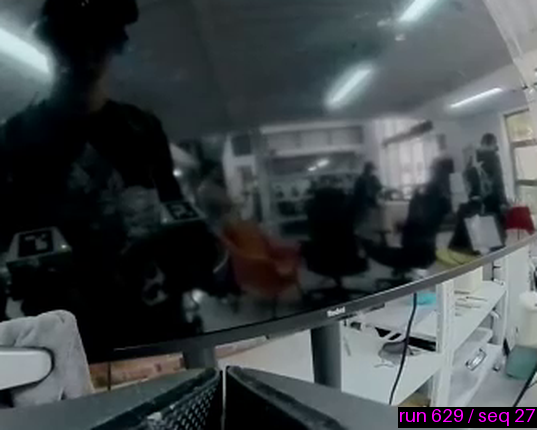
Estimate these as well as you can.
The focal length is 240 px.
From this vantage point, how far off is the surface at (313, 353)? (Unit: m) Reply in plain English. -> Close to 0.371 m.
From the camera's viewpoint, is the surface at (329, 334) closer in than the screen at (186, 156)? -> No
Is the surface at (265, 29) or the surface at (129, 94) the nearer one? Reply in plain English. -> The surface at (129, 94) is closer.
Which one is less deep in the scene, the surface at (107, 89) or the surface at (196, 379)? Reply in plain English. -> It looks like the surface at (196, 379) is nearer.
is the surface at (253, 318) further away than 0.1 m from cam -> Yes
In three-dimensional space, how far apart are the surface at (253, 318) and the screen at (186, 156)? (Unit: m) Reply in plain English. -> Best guess: 0.161 m.
